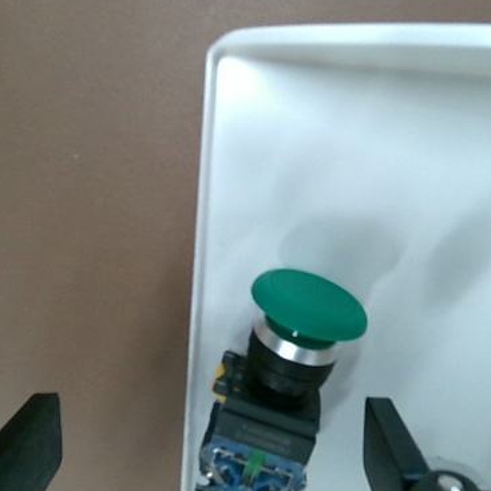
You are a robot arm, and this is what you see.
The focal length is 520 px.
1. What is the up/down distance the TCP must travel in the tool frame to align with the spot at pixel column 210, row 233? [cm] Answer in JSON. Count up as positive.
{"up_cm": 5.3}
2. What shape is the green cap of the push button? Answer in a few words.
round mushroom shape
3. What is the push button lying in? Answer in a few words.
a white tray
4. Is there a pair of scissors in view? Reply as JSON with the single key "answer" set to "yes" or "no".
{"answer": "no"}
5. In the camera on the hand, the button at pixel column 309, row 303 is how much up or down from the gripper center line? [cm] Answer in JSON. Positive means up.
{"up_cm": 3.4}
